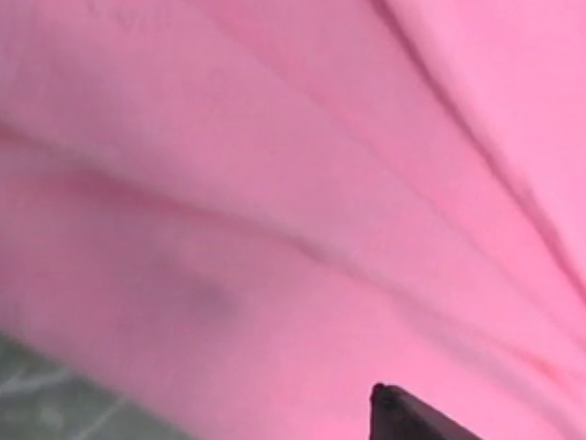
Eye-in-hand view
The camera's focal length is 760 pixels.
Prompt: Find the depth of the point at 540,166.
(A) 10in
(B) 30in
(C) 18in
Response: (A) 10in

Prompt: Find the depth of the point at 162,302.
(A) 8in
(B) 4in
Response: (A) 8in

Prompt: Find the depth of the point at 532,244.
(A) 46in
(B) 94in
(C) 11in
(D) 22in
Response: (C) 11in

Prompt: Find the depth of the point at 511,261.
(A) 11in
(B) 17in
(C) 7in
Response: (A) 11in

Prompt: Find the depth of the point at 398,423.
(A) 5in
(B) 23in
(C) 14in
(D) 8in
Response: (A) 5in

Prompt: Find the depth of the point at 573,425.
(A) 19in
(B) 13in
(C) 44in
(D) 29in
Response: (B) 13in

